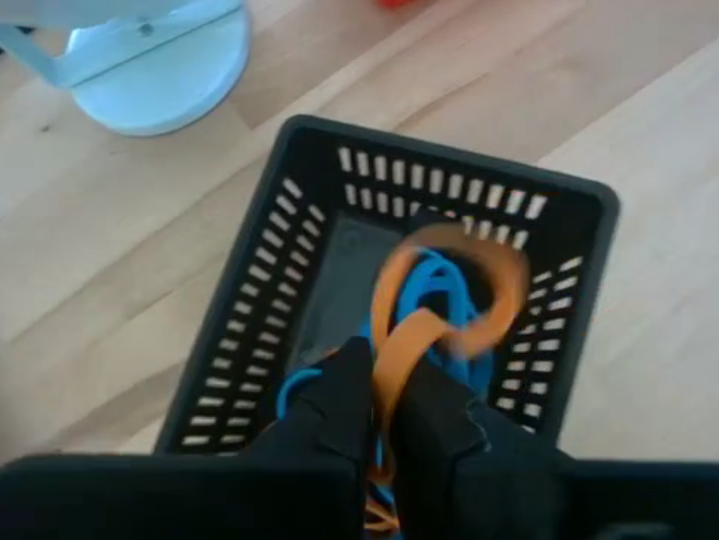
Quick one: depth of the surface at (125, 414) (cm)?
Its depth is about 21.0 centimeters.
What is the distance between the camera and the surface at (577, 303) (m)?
It's about 0.146 meters away.
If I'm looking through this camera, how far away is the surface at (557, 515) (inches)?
Its depth is about 1.5 inches.
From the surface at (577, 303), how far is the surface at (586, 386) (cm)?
roughly 5.8 centimeters
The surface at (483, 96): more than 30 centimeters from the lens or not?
no
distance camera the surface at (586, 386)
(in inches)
I'd estimate 7.4 inches.
